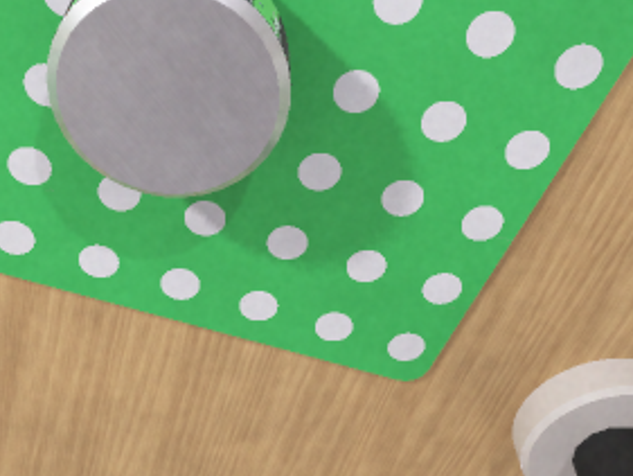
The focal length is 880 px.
the camera and the can at [170, 71] more than 200mm apart?
=> yes
From pixel [345, 73], how far is the can at [170, 71]?
=> roughly 74mm
What is the distance between the camera and pixel [431, 37]?
=> roughly 335mm
Given pixel [462, 104] and pixel [239, 429], return the one closer to the camera.
=> pixel [462, 104]
Estimate the distance that separates pixel [237, 100] and pixel [462, 104].
=> roughly 96mm
Does pixel [264, 183] fall at a range of less than 800mm from the camera?
=> yes
How far from the camera would you say pixel [345, 73] is?
=> roughly 341mm
Taking depth into account, what's the distance between pixel [431, 37] and pixel [239, 429]?
=> roughly 226mm
